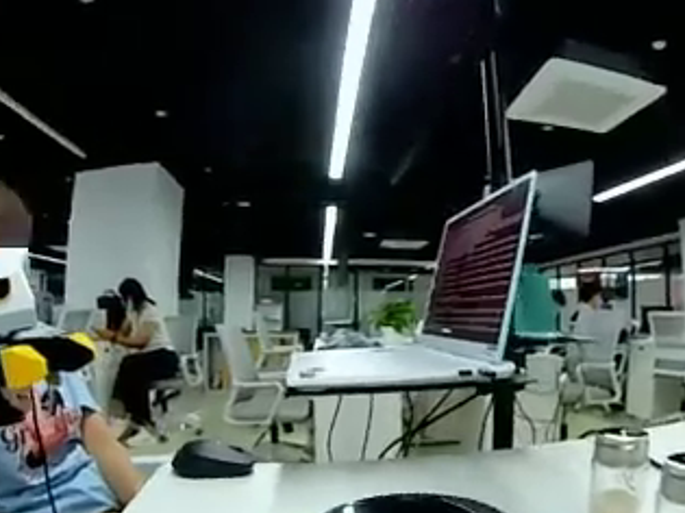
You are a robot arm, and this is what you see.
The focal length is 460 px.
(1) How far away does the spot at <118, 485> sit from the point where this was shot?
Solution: That's 2.2 ft.
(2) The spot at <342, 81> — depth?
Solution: Depth: 10.0 ft.
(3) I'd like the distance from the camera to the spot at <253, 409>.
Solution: Its depth is about 8.1 ft.
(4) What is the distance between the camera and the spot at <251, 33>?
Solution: Maybe 9.3 ft.
